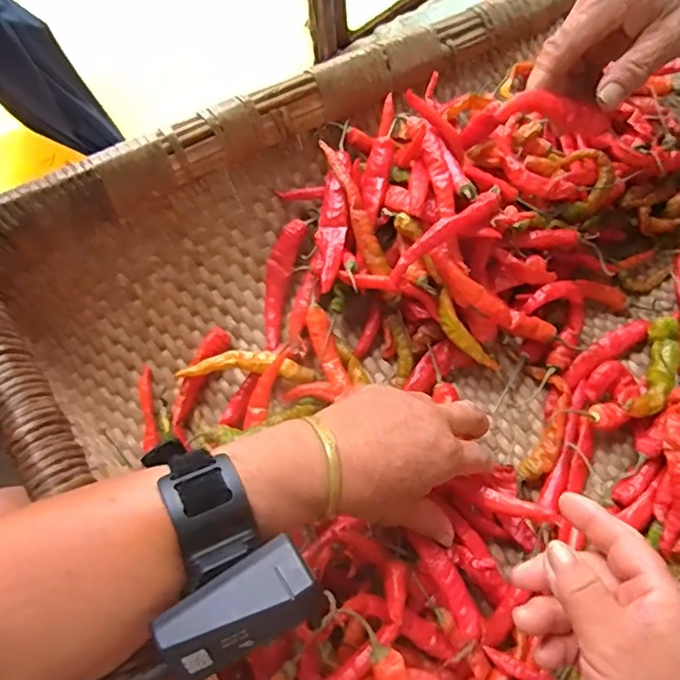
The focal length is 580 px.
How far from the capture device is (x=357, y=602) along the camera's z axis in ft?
1.10

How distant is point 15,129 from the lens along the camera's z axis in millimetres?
719

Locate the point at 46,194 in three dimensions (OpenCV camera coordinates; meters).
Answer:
(-0.188, -0.093, 0.371)

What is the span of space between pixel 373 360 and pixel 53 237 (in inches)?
9.44

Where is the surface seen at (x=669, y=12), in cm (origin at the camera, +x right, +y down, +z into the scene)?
(19.6, -19.5, 34.5)

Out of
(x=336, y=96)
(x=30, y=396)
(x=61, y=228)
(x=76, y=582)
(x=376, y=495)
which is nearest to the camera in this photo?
(x=76, y=582)

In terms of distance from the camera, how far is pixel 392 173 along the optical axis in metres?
0.43

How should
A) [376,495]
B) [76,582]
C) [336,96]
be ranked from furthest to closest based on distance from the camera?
[336,96]
[376,495]
[76,582]

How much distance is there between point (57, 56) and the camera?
633mm

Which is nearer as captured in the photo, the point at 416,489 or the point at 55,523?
the point at 55,523

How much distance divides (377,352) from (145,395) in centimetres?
17.8

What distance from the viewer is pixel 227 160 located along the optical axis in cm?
42.4

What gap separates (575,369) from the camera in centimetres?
42.0

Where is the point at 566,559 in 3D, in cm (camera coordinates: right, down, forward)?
(10.4, 10.0, 26.6)

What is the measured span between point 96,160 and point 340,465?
0.865 ft

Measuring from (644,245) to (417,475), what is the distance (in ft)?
0.94

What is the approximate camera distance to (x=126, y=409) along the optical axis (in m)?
0.44

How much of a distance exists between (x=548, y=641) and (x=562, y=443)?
142 millimetres

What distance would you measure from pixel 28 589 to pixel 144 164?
274 millimetres

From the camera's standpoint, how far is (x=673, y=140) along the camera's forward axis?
46.7 cm

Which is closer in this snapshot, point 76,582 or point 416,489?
point 76,582

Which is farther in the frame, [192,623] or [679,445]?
[679,445]

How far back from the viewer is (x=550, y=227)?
16.96 inches
